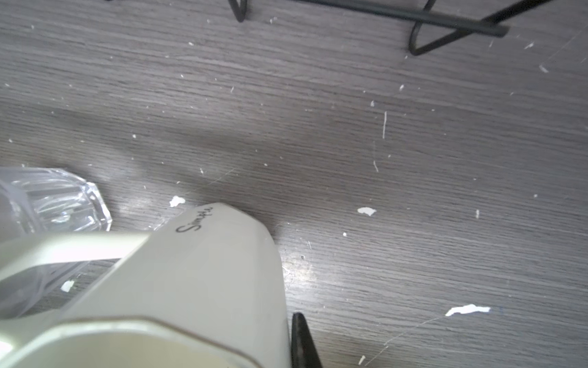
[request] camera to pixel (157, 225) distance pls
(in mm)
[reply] 152
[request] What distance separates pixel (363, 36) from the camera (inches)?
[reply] 6
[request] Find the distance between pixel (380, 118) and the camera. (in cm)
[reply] 15
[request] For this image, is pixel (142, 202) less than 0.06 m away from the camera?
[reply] No.
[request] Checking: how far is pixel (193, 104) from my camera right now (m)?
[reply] 0.14
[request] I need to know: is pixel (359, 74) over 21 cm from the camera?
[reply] No.
